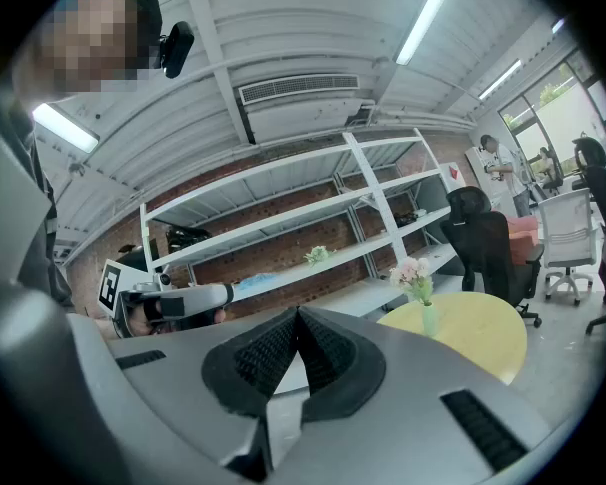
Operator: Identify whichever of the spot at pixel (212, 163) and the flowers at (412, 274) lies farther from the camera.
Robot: The spot at pixel (212, 163).
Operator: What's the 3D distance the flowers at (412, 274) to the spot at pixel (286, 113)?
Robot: 180 cm.
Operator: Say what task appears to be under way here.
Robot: Someone seems to be using hand-held grippers near a metal shelf, perhaps to handle items on it.
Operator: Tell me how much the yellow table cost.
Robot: The photo doesn't show the table's price, so I can't tell.
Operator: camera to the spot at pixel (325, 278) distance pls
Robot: 170 cm.
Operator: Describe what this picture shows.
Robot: A fisheye view over a gripper with black ridged fingers shows a white metal shelving unit against a brick wall, a yellow round table with a vase of pink flowers, office chairs, and people in a bright room.
